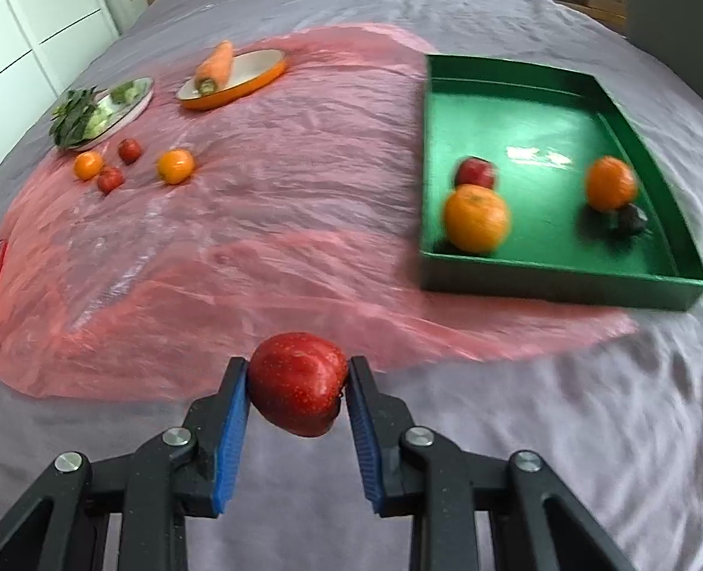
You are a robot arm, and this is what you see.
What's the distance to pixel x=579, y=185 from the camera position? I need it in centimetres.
25.7 centimetres.

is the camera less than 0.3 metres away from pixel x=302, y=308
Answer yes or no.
Yes.

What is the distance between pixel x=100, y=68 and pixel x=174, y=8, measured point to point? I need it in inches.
18.0 inches.

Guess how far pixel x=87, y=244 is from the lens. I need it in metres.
0.283 metres.

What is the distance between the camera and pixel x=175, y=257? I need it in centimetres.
25.1 centimetres.

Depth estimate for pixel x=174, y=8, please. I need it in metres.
0.944 metres.

